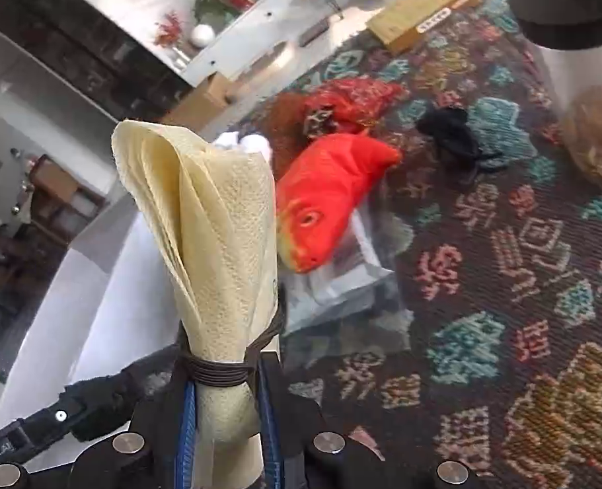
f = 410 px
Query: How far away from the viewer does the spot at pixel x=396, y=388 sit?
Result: Maybe 23.4 cm.
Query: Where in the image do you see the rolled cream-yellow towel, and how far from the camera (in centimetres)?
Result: x=221, y=251, 10.2 cm
